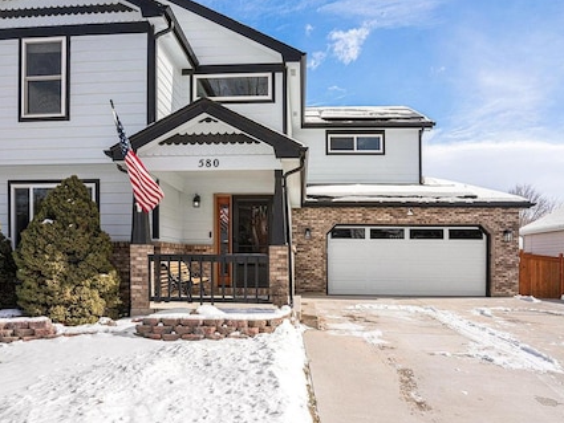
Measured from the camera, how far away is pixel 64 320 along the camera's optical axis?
622 centimetres

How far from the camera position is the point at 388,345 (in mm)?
5956

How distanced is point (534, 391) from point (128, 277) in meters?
7.04

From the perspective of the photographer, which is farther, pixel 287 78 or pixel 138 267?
pixel 287 78

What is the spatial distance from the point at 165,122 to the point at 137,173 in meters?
1.13

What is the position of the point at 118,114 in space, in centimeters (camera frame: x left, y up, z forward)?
(345, 202, 801)

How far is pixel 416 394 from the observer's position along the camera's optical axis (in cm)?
409

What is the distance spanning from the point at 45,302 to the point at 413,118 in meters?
13.5

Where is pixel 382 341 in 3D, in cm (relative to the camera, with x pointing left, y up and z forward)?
(-167, -218, 619)

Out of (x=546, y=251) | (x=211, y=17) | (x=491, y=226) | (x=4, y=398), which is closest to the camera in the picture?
(x=4, y=398)

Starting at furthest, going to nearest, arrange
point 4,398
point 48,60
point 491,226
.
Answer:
point 491,226, point 48,60, point 4,398

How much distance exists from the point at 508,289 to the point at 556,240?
9.63 meters

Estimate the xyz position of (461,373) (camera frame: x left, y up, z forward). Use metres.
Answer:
(-2.29, -2.08, 4.75)

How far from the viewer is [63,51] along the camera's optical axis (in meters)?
8.16

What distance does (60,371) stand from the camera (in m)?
4.60

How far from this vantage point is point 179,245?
922cm

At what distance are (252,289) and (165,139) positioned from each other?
4.11 meters

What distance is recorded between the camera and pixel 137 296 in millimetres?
6856

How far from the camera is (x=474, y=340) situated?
20.9 ft

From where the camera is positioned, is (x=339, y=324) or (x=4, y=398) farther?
(x=339, y=324)

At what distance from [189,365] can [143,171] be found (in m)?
3.41

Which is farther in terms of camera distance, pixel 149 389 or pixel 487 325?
pixel 487 325

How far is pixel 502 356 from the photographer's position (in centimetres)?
549
